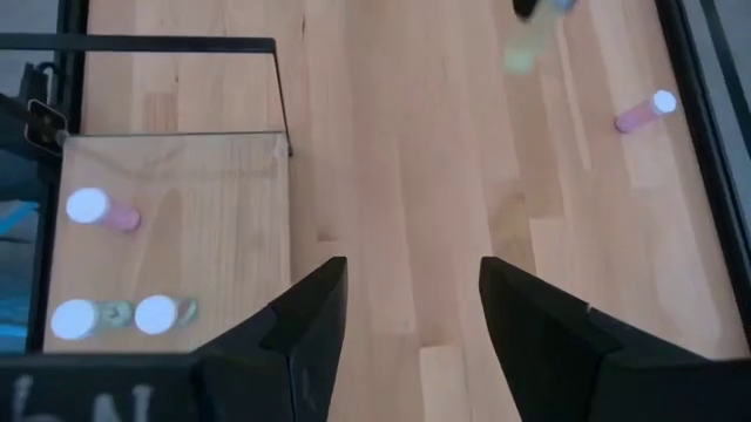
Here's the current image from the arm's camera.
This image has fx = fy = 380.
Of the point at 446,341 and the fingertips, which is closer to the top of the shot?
The fingertips are nearer the top of the shot than the point at 446,341.
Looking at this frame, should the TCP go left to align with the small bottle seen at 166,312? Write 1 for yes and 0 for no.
1
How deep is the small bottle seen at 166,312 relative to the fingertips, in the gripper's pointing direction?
I'd say 12.8 cm.
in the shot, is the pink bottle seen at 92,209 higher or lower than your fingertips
In the shot, the pink bottle seen at 92,209 appears higher than the fingertips.
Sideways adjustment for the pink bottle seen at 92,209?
21.6 cm left or so.
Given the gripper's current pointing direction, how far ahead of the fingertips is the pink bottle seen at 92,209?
I'd say 16.0 cm.
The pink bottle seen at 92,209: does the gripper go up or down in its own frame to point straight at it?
The gripper should go down.
